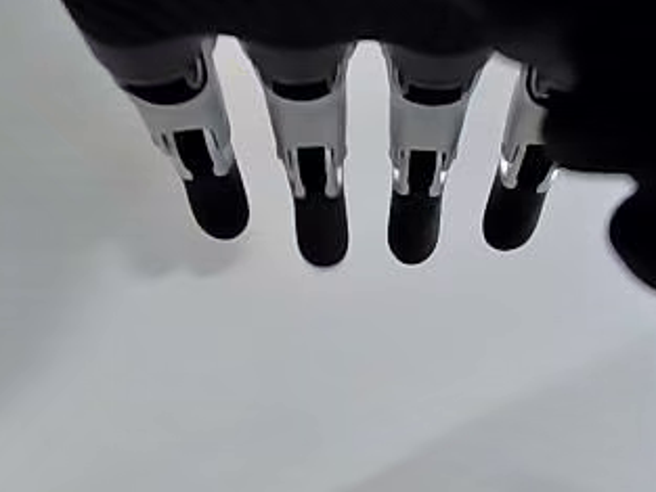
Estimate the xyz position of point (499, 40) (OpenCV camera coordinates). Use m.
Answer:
(0.017, -0.020, 0.068)

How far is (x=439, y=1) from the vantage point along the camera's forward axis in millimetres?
74

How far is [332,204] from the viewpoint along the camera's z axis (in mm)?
193

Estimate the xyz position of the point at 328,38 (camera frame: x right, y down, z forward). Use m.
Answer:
(0.000, -0.024, 0.083)

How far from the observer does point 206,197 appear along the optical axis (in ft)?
0.597

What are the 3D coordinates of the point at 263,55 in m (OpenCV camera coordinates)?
(-0.010, -0.030, 0.115)

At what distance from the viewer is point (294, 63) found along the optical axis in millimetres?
118

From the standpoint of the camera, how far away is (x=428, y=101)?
14.9 cm

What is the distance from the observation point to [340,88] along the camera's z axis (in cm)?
15.7

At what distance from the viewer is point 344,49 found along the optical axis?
0.124m

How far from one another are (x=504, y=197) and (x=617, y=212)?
0.416ft

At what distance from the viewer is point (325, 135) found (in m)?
0.167

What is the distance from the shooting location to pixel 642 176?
6.2 centimetres
